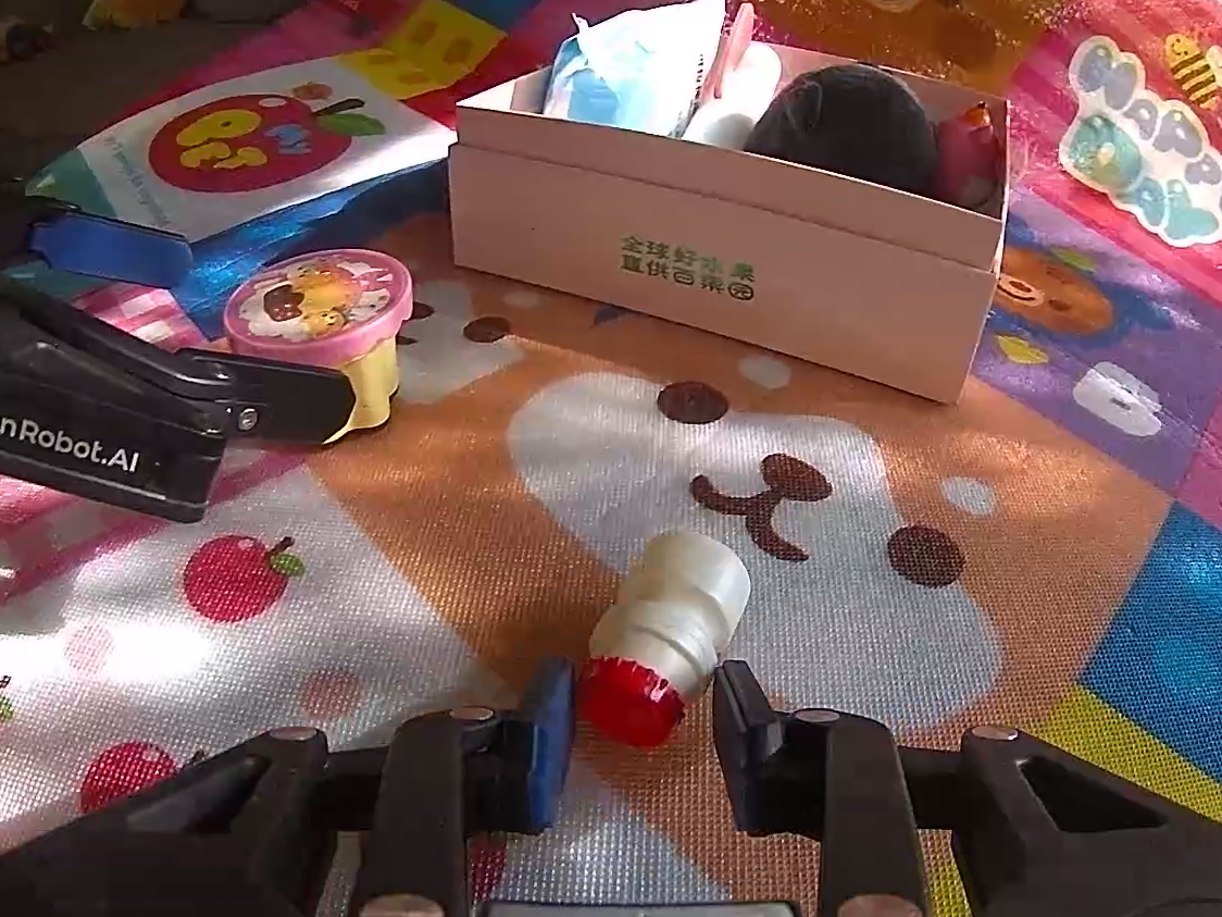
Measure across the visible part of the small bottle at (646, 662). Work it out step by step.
True size ~ 4.1 cm
Opposite edges: (607, 735), (714, 541)
Size in pixels = sqrt((714 - 607)**2 + (735 - 541)**2) = 222 px
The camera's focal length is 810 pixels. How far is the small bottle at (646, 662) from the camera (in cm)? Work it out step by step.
Depth = focal length * true size / size in pixels = 810 * 4.1 / 222 = 15.0 cm
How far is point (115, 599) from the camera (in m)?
0.175
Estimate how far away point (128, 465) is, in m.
0.134
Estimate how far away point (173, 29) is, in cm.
123.7
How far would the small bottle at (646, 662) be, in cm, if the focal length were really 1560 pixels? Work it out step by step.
Depth = focal length * true size / size in pixels = 1560 * 4.1 / 222 = 28.8 cm
